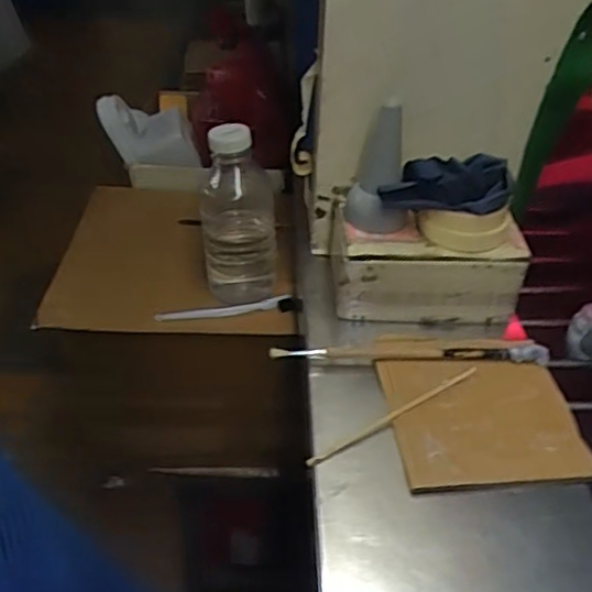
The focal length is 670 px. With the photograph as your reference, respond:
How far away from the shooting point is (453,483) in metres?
0.58

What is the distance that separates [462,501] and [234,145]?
45.5 centimetres

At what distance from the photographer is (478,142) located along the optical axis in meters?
0.74

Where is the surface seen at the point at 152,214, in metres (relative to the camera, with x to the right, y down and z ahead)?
(-0.225, -0.128, 1.044)

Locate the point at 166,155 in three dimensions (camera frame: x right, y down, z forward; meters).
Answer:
(-0.209, -0.226, 1.075)

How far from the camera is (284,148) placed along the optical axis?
1.07 m

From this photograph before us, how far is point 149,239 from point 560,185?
0.65 metres

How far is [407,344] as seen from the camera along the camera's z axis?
702mm

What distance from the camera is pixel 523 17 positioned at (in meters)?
0.67

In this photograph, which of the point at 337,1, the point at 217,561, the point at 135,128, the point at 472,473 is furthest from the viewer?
the point at 217,561

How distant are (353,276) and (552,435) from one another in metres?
0.24

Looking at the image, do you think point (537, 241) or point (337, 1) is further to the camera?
point (537, 241)

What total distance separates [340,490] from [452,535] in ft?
0.32

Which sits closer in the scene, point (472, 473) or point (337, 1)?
point (472, 473)

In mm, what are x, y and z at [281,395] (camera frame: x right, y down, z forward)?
(-21, 139, 933)

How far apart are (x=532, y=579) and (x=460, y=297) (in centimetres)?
30.0

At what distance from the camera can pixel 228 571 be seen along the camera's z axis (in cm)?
127.2

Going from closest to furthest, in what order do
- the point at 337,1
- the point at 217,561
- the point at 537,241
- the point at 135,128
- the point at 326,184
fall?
1. the point at 337,1
2. the point at 326,184
3. the point at 537,241
4. the point at 135,128
5. the point at 217,561

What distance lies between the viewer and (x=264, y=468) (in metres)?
1.04

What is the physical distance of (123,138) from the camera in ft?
3.56

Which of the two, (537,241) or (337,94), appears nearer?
(337,94)

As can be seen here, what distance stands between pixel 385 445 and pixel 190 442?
467mm

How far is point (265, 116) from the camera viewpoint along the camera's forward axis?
1031mm
